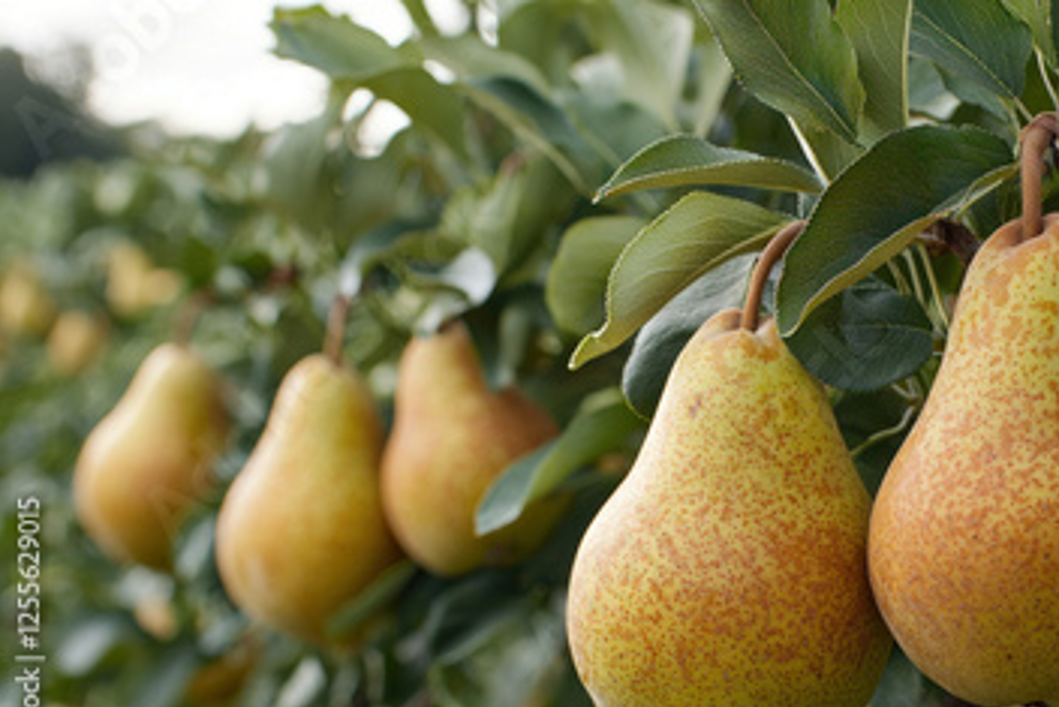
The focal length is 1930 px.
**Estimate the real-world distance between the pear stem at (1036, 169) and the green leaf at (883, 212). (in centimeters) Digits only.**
3.6

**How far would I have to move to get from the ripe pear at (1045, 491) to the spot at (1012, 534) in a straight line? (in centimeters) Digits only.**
1.1

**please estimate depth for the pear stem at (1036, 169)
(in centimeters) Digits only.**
43.1

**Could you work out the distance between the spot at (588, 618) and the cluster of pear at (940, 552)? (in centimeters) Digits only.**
8.5

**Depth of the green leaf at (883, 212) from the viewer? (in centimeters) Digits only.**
42.9

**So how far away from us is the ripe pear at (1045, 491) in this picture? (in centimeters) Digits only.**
40.0

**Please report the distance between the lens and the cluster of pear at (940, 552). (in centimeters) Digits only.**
40.5

